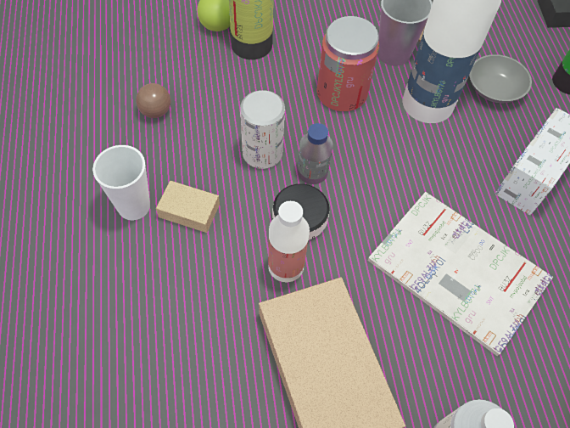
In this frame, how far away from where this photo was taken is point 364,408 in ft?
2.451

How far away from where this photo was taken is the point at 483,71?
1069 millimetres

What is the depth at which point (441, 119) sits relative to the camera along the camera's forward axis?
3.340 feet

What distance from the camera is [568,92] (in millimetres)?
1059

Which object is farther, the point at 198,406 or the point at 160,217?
the point at 160,217

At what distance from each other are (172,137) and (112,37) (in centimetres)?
26.3

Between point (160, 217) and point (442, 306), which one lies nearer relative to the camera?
point (442, 306)

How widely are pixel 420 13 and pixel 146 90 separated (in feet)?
1.596

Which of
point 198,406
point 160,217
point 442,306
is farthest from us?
point 160,217

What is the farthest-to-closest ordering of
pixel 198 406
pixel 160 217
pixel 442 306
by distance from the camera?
pixel 160 217 > pixel 442 306 > pixel 198 406

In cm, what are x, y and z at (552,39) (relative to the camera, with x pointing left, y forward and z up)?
(-49.3, 112.5, 32.2)

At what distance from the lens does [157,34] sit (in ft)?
3.625

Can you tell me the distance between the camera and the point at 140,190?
0.846m

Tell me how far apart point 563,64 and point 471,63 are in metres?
0.232

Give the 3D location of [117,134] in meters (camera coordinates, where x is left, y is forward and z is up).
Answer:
(0.283, 0.991, 0.134)

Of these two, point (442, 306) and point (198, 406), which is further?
point (442, 306)

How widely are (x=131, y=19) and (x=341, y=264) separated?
0.629m

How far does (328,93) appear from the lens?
0.997 meters

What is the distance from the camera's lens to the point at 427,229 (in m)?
0.910

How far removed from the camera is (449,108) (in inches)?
39.26

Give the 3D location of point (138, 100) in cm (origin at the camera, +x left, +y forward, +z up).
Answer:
(24.2, 97.1, 18.7)

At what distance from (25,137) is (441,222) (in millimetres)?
692

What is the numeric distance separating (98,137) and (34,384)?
412 mm
